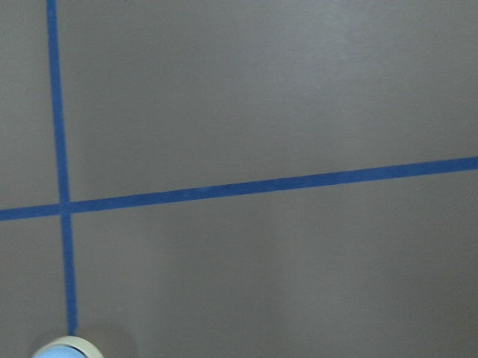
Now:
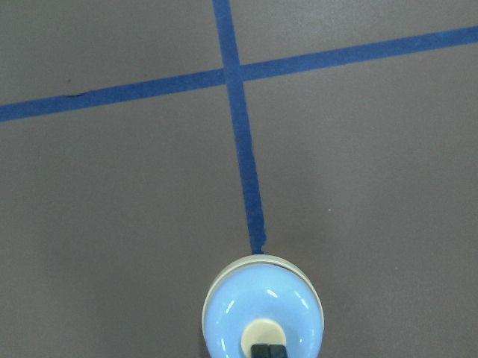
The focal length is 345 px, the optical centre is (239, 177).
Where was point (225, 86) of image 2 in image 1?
[59, 216]
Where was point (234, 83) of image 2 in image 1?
[65, 214]
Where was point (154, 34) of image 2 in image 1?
[17, 178]
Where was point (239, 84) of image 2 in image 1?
[68, 215]
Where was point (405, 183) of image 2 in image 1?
[170, 292]
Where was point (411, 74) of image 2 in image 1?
[181, 215]
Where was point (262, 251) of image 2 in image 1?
[73, 334]
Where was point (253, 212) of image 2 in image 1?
[70, 305]
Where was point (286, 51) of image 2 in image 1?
[100, 195]
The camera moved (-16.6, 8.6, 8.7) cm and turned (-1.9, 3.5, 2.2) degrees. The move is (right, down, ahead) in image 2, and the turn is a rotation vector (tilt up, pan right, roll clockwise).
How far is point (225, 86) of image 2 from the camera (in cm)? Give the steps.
Match in image 1: (59, 216)
Lens distortion: small
With the camera's turn undone = (59, 216) rotated by (1.9, -3.5, -2.2) degrees = (33, 213)
Shift in x = 33 - 225 = -192 px
Pixels from centre = 33 - 239 = -206 px
Depth = (focal length * move right - pixels from centre * move ahead) / shift = (345 * (-16.6) - (-206) * 8.7) / (-192) = (-5727 - (-1792.2)) / (-192) = -3934.8 / (-192) = 20.5 cm
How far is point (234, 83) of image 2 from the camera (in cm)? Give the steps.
Match in image 1: (65, 214)
Lens distortion: small
With the camera's turn undone = (65, 214) rotated by (1.9, -3.5, -2.2) degrees = (40, 211)
Shift in x = 40 - 234 = -194 px
Pixels from centre = 40 - 239 = -199 px
Depth = (focal length * move right - pixels from centre * move ahead) / shift = (345 * (-16.6) - (-199) * 8.7) / (-194) = (-5727 - (-1731.3)) / (-194) = -3995.7 / (-194) = 20.6 cm
